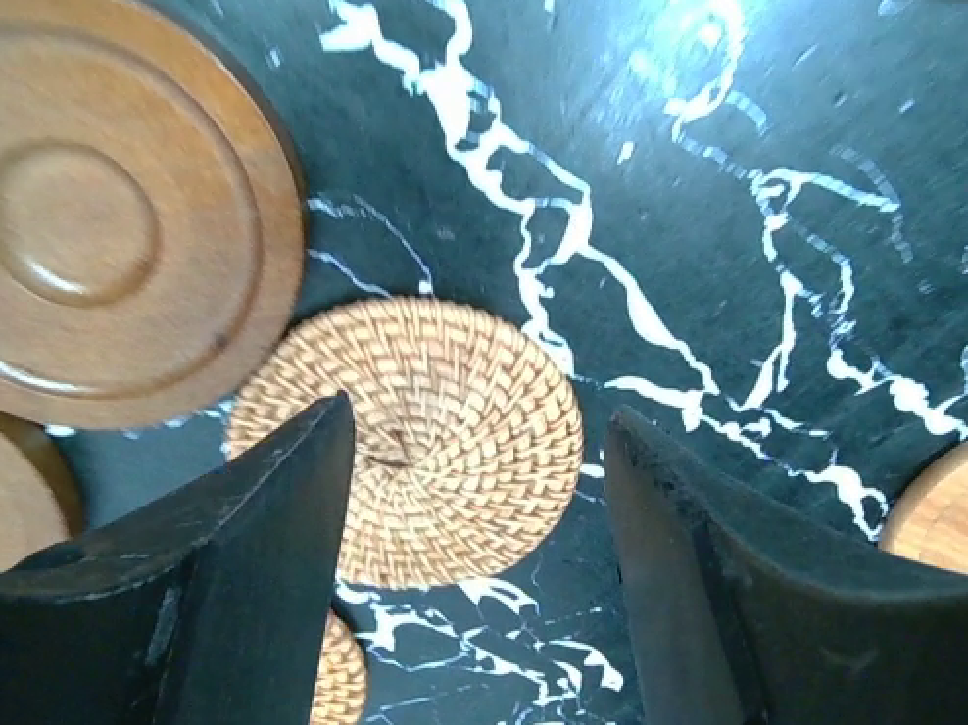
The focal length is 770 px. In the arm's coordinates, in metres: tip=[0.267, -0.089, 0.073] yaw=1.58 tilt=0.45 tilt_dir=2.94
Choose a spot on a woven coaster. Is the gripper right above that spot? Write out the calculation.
Woven coaster: at (465, 414)
Spot straight below the gripper: (456, 309)
Gap right in the image ≈ 0.002 m
Gap up in the image ≈ -0.030 m
Image right, in the arm's axes = (cos(yaw), sin(yaw)) = (cos(1.58), sin(1.58)) = (-0.009, 1.000)
Image up, in the arm's axes = (-sin(yaw), cos(yaw)) = (-1.000, -0.009)
Move = gap right · image right + gap up · image up = 0.002 · (-0.009, 1.000) + (-0.030) · (-1.000, -0.009) = (0.030, 0.002) m
Goal = tip + move = (0.267, -0.089) + (0.030, 0.002) = (0.297, -0.087) m
Distance to move = √(0.030² + 0.002²) = 0.030 m
Lined up (within 0.02 m)? 0.030 ≥ 0.02, so no
